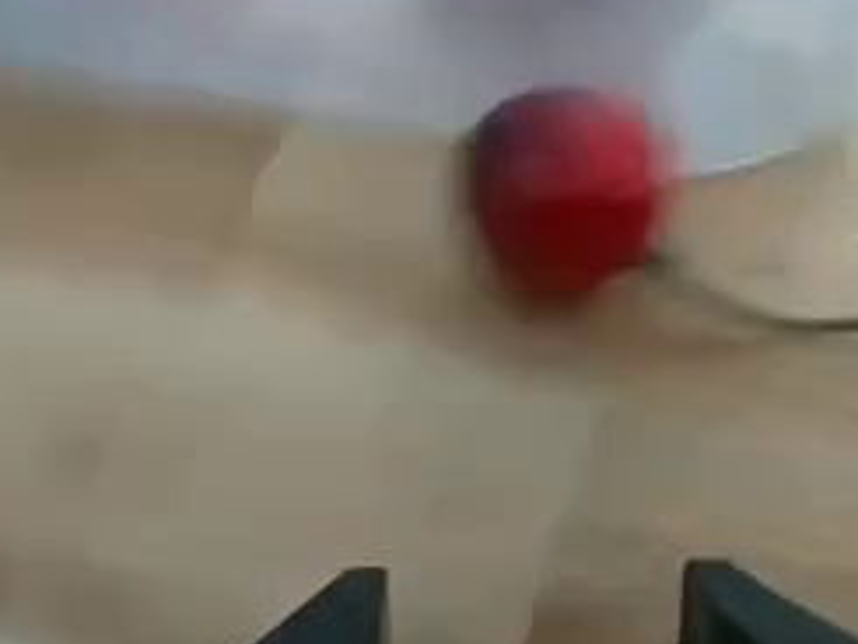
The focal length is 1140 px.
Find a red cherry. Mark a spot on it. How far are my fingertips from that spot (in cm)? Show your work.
Where the fingertips would meet: pixel (548, 616), depth ≈ 10.9 cm
Red cherry: pixel (565, 183), depth ≈ 12.7 cm
Ahead = object depth - fingertip depth = 12.7 - 10.9 = 1.8 cm
Right of the fingertips ≈ 0.4 cm
Down from the fingertips ≈ -4.5 cm
Distance = √(ahead² + right² + down²) = √(1.8² + 0.4² + (-4.5)²) = 4.9 cm
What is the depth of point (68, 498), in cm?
13.6
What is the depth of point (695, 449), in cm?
12.7
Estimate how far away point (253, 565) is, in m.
0.128
